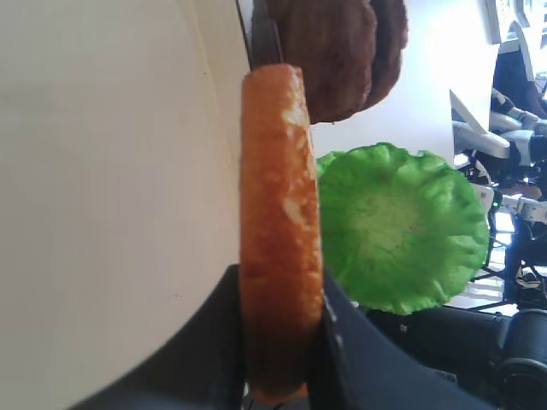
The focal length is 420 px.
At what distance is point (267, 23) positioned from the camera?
246 millimetres

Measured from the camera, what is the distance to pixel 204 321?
85 millimetres

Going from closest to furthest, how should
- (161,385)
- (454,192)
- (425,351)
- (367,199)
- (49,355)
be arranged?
1. (161,385)
2. (49,355)
3. (454,192)
4. (367,199)
5. (425,351)

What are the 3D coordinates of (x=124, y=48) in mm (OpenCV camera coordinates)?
(-71, -65, 200)

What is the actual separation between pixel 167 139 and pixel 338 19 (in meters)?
0.108

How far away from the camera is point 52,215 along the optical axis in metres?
0.177

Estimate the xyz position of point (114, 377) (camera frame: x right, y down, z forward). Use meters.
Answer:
(-0.076, 0.091, 0.200)

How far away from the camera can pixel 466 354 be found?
0.417m

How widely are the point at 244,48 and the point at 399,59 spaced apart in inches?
3.61

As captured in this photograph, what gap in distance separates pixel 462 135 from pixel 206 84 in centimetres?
98.5

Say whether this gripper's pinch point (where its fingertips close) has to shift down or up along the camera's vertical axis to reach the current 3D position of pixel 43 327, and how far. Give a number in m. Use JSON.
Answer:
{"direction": "down", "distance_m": 0.031}

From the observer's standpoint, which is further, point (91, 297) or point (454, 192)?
point (454, 192)

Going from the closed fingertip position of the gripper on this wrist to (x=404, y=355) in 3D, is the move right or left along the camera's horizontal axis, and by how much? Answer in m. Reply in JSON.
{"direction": "right", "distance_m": 0.022}

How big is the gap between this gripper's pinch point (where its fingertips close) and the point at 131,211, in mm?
111

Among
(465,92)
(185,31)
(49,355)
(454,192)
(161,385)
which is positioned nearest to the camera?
(161,385)

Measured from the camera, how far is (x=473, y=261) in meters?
0.263

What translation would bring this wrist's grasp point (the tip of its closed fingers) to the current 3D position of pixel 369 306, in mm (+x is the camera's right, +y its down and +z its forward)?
(67, 58, 181)

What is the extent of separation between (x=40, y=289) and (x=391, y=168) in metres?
0.199

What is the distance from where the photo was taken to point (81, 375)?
0.616ft

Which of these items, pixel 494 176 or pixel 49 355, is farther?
pixel 494 176

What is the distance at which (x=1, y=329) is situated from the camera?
163mm

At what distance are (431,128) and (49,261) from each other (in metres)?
0.480

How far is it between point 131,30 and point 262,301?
170 millimetres

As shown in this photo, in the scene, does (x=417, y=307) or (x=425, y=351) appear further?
(x=425, y=351)

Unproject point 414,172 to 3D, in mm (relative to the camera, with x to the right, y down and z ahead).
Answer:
(86, -9, 258)

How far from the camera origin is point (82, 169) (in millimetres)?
186

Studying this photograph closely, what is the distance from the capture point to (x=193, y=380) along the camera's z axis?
65 millimetres
